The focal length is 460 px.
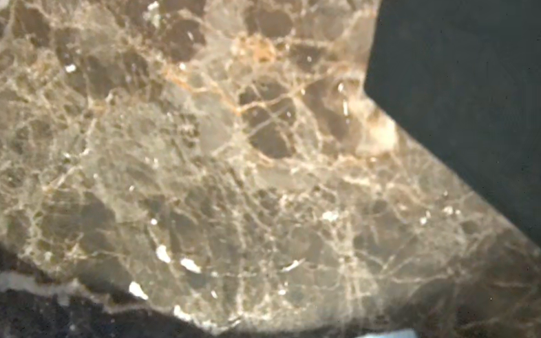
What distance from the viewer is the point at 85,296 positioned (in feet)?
0.503

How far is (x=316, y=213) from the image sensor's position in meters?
0.112

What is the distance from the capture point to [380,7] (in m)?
0.102

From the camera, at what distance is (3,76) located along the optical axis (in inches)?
7.31

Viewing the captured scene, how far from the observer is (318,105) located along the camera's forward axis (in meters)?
0.116

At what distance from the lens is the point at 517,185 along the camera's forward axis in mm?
79

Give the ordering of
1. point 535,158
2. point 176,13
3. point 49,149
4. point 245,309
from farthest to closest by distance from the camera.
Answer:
point 49,149, point 176,13, point 245,309, point 535,158

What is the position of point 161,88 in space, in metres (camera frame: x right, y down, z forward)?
(-0.027, -0.019, 0.145)

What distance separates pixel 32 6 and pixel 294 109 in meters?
0.101

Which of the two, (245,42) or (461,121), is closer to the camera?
(461,121)

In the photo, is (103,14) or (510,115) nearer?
(510,115)

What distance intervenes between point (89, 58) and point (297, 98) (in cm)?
7.2

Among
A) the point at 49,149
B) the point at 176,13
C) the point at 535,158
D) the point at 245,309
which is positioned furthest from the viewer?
the point at 49,149

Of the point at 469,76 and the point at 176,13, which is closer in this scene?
the point at 469,76

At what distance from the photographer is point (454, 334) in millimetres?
87

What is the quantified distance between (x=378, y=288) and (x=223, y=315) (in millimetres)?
44

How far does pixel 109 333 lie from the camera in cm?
14.6

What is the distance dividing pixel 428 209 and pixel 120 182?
92mm

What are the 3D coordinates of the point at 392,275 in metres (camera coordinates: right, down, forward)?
(0.027, 0.022, 0.098)

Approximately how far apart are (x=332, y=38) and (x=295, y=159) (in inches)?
1.09

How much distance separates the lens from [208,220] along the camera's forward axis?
131mm

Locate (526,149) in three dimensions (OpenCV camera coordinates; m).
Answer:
(0.046, -0.004, 0.077)

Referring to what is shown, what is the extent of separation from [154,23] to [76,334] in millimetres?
87
